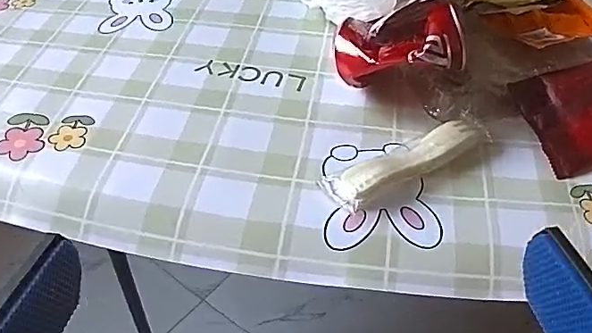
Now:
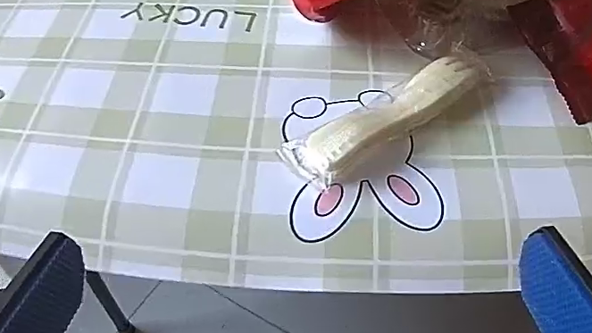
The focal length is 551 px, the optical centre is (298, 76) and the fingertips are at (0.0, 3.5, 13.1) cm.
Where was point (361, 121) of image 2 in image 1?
[383, 164]
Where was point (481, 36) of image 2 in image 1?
[485, 106]
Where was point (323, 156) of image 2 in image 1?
[353, 187]
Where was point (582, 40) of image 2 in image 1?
[568, 113]
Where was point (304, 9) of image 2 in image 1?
[345, 76]
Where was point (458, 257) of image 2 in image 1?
[450, 270]
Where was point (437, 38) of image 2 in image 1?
[450, 106]
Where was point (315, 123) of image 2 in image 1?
[348, 164]
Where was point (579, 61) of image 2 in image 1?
[565, 129]
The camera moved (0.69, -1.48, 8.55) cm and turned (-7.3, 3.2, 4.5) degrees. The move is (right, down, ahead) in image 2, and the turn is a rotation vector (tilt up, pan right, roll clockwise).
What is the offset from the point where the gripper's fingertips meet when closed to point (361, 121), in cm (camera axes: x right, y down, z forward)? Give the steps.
Match in image 1: (383, 164)
Lens distortion: small
Corrected for the turn = (383, 164) rotated by (7.3, -3.2, -4.5) degrees = (355, 87)
Shift in y = 87 − 121 = -34 px
Pixels from centre = 87 − 76 = 11 px
Depth = (focal length × move down − pixels from centre × move ahead) / shift = (551 × (-1.48) − 11 × 8.55) / (-34) = (-815.48 − 94.05) / (-34) = -909.53 / (-34) = 26.8 cm
Right of the camera = (x − centre x) × depth / focal length = (361 − 298) × 26.8 / 551 = 3.1 cm
Down from the camera = (y − centre y) × depth / focal length = (121 − 76) × 26.8 / 551 = 2.2 cm
Offset = (right, down, depth) − fingertips = (3.1, 2.2, 26.8) − (0.0, 3.5, 13.1) = (3.1, -1.3, 13.7) cm
Between the fingers? no
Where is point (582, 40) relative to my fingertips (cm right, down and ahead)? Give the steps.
Match in image 1: (568, 113)
Lens distortion: large, but it has little effect on this depth
Corrected for the turn = (568, 113) rotated by (7.3, -3.2, -4.5) degrees = (531, 23)
Shift in x = 531 − 582 = -51 px
Pixels from centre = 531 − 298 = 233 px
Depth = (focal length × move right − pixels from centre × move ahead) / shift = (551 × 0.69 − 233 × 8.55) / (-51) = (380.19 − 1992.15) / (-51) = -1611.96 / (-51) = 31.6 cm
Right of the camera ≈ 18.1 cm
Down from the camera ≈ -2.3 cm
Offset = (right, down, depth) − fingertips = (18.1, -2.3, 31.6) − (0.0, 3.5, 13.1) = (18.1, -5.8, 18.5) cm
Between the fingers? no
